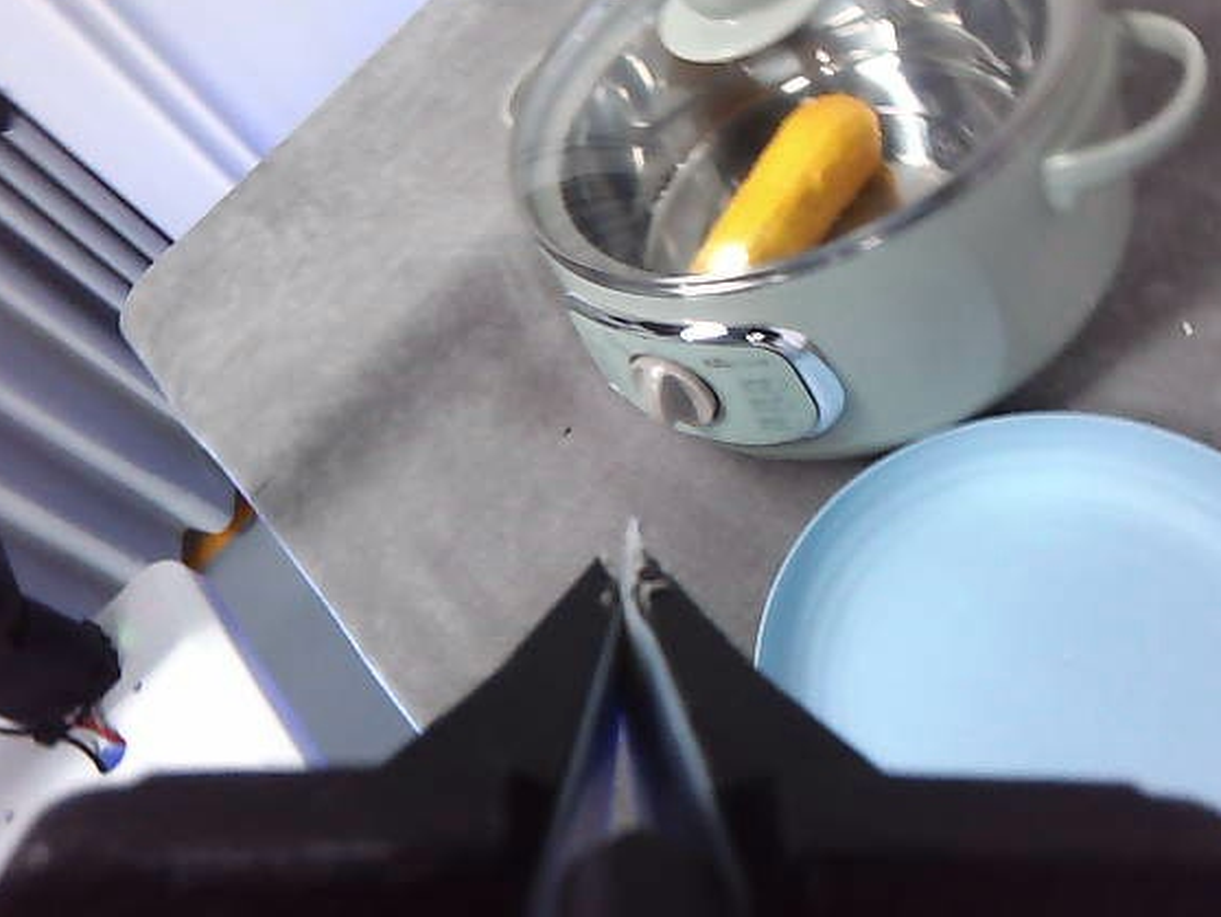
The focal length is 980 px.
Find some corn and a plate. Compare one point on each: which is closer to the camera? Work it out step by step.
Corn: pixel (819, 160), depth ~ 43.5 cm
Plate: pixel (1038, 594), depth ~ 36.3 cm
Comparison: 36.3 < 43.5
Closer to the camera: plate
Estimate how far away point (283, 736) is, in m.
0.487
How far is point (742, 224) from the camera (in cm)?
42.8
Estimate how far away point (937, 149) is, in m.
0.480
